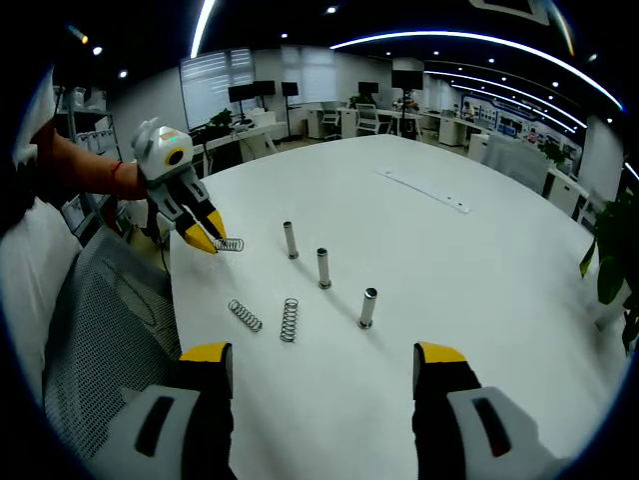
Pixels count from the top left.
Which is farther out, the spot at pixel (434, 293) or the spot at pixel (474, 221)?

The spot at pixel (474, 221), I'd say.

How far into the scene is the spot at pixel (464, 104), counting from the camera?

4.389 m from the camera.

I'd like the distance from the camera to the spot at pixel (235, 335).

Looks like 0.221 m.

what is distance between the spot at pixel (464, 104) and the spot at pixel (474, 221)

Roughly 7.330 m in a straight line.

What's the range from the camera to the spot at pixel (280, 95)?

It's 3.851 m away.

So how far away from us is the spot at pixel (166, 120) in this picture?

Around 2.772 m.

